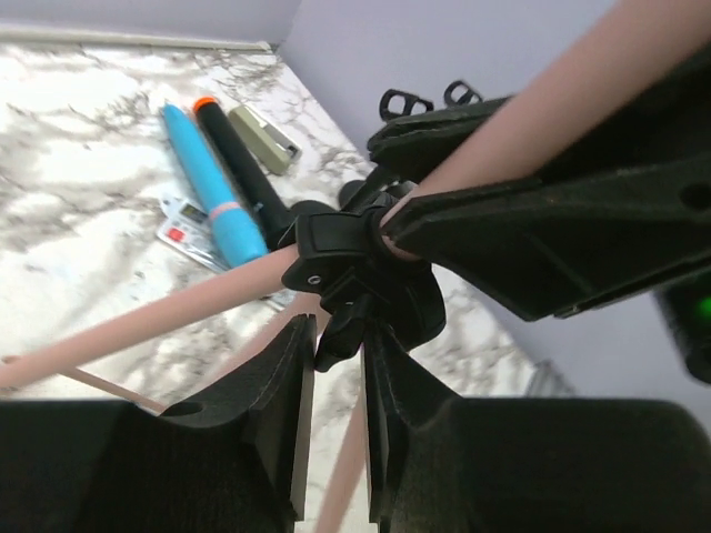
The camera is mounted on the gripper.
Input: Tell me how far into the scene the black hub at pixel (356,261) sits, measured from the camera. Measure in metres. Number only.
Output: 0.128
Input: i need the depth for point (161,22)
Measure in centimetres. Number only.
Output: 59.4
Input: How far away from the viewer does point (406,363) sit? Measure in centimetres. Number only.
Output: 9.8
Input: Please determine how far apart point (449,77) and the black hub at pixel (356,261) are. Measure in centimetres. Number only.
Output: 62.3
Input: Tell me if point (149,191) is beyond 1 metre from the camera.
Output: no
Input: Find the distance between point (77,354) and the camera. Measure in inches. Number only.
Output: 7.2
